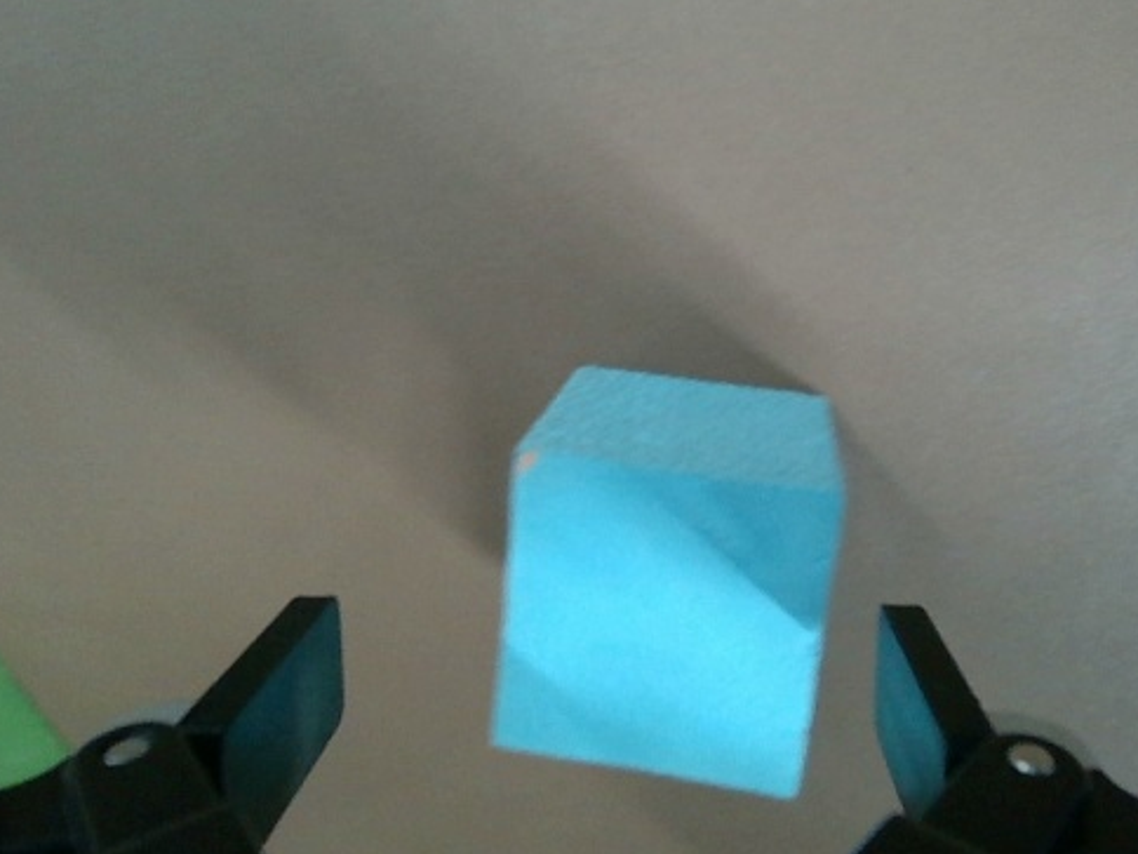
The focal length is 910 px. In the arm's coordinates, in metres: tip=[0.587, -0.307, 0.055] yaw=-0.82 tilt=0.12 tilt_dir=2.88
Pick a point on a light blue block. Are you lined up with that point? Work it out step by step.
Light blue block: at (666, 591)
Going straight down, the gripper lands at: (611, 645)
Offset right in the image ≈ 0.010 m
Offset up in the image ≈ 0.011 m
Image right, in the arm's axes = (cos(yaw), sin(yaw)) = (cos(-0.82), sin(-0.82)) = (0.682, -0.731)
Image up, in the arm's axes = (-sin(yaw), cos(yaw)) = (0.731, 0.682)
Move = offset right · image right + offset up · image up = 0.010 · (0.682, -0.731) + 0.011 · (0.731, 0.682) = (0.015, 0.000) m
Goal = tip + move = (0.587, -0.307) + (0.015, 0.000) = (0.602, -0.307) m
Distance to move = √(0.015² + 0.000²) = 0.015 m
Lined up (within 0.02 m)? 0.015 < 0.02, so yes
